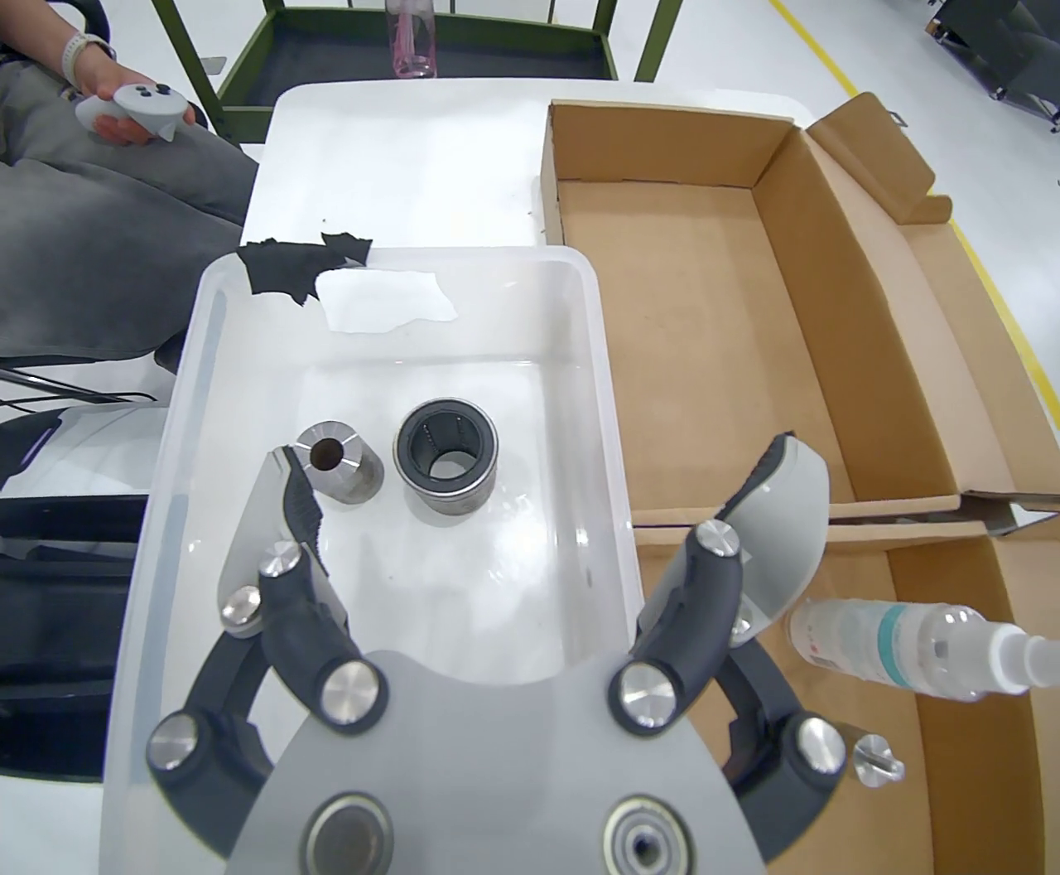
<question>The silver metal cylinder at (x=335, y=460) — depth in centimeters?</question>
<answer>~22.1 cm</answer>
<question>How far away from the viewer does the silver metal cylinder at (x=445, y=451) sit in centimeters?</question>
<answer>~25.5 cm</answer>
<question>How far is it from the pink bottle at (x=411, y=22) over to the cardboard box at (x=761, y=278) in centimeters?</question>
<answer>~65.1 cm</answer>
